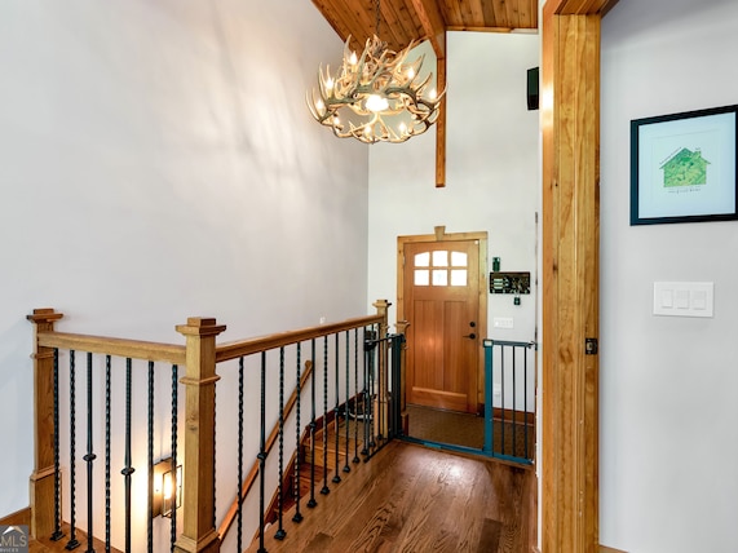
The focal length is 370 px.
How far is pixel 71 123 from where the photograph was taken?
1905 mm

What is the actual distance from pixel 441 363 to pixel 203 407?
3805 mm

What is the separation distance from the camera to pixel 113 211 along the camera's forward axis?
6.91 ft

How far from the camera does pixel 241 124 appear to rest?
305cm

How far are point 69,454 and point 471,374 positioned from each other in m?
3.92

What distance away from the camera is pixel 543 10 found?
155cm

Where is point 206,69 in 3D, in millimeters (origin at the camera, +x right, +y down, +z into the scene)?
(-1204, -1532, 2712)

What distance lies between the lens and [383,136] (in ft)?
10.3

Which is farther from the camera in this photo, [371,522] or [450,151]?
[450,151]

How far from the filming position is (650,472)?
140 centimetres

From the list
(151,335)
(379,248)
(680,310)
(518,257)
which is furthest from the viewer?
(379,248)

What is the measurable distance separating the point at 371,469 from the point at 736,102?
2.60 m

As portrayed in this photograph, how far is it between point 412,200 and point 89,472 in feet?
14.0

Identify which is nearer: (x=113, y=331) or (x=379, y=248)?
(x=113, y=331)

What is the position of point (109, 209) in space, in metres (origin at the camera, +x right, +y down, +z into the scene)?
(-1.49, -0.38, 2.09)

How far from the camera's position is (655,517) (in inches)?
55.0

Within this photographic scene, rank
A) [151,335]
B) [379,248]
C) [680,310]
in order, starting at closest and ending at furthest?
[680,310] → [151,335] → [379,248]

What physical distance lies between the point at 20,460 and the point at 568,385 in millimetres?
2451

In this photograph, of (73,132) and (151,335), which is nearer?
(73,132)

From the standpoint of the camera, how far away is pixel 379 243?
5201 mm

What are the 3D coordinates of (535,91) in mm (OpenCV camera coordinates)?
(1235, -1378, 2793)

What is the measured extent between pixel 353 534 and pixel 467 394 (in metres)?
3.04

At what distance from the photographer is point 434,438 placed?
12.9 feet
